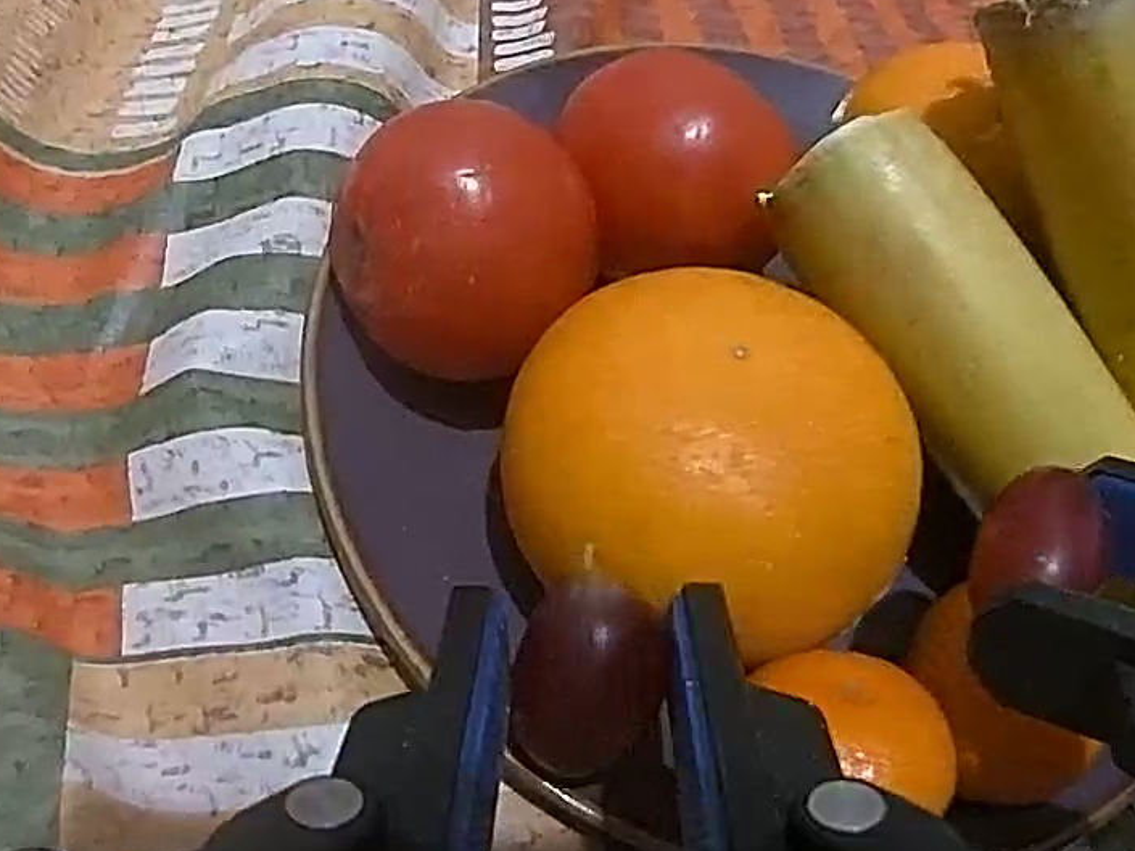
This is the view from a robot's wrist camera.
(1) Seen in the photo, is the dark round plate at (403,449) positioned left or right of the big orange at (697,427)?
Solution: left
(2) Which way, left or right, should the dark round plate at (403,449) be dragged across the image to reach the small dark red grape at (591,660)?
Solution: right
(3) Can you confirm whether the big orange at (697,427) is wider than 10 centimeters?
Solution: no
